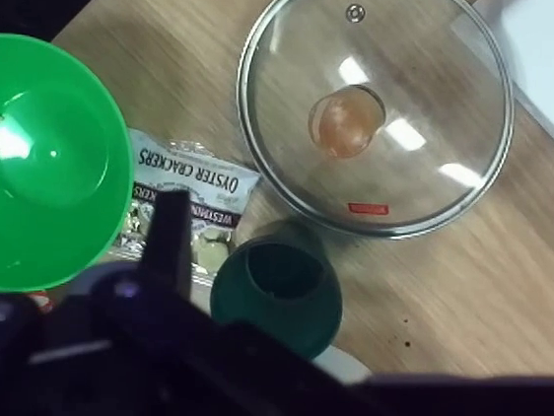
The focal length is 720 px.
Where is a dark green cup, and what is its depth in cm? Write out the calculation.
Pixel: (278, 291)
Opposite edges: (227, 259), (342, 307)
Size in the image = √((342 - 227)² + (307 - 259)²) = 125 px
Actual size ≈ 7.6 cm
Distance from the camera = focal length · actual size / size in the image = 720 · 7.6 / 125 = 43.8 cm
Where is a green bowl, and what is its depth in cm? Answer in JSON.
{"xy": [10, 168], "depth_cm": 50.6}
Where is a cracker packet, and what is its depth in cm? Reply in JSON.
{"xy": [176, 165], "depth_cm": 48.6}
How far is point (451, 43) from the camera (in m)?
0.466
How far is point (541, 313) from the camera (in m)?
0.481
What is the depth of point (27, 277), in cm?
45.3
